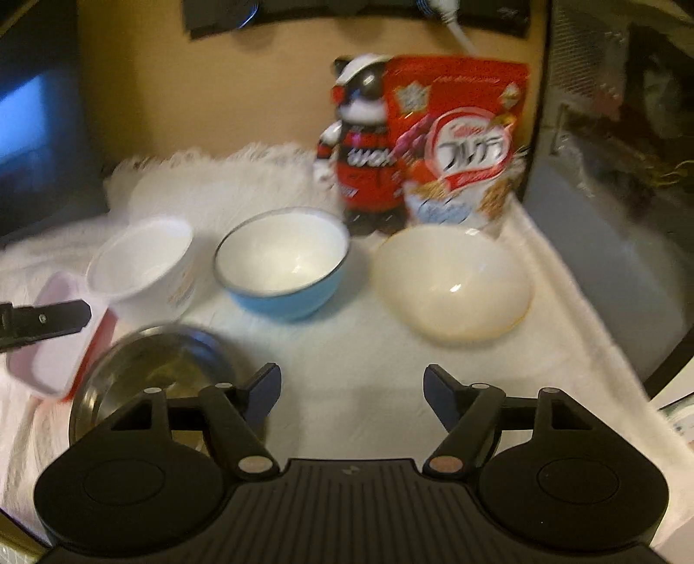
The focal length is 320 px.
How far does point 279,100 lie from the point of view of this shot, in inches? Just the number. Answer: 16.2
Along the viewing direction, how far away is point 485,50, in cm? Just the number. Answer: 34.5
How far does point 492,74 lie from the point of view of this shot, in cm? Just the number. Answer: 29.6
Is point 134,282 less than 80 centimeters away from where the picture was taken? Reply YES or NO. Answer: YES
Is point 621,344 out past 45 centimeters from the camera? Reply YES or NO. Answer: NO
